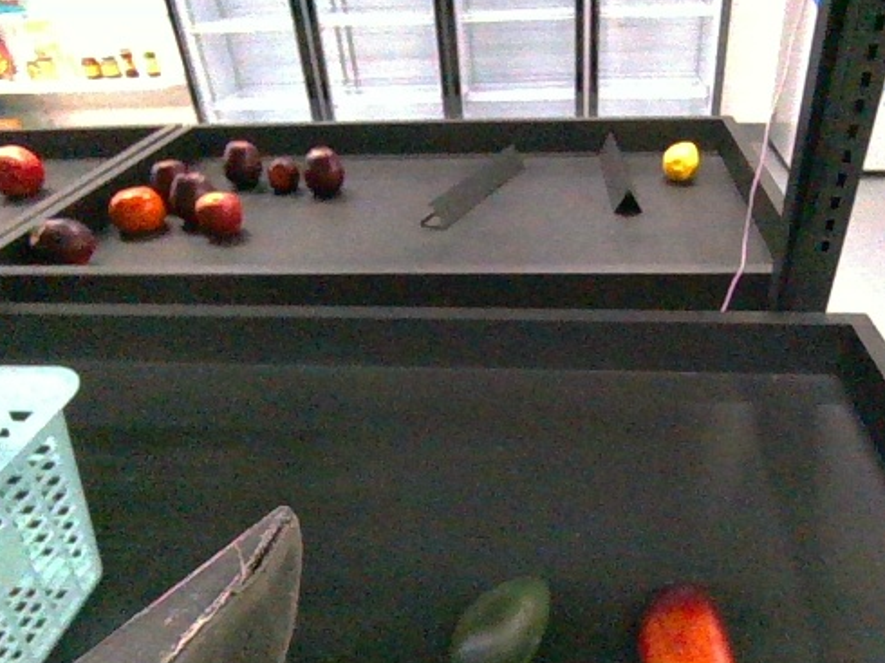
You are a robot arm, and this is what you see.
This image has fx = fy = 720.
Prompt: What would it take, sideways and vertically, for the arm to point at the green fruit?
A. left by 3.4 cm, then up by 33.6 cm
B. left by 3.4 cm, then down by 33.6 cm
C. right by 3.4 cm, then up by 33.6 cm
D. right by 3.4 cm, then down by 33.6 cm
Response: B.

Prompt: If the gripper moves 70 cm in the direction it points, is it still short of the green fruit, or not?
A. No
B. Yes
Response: A.

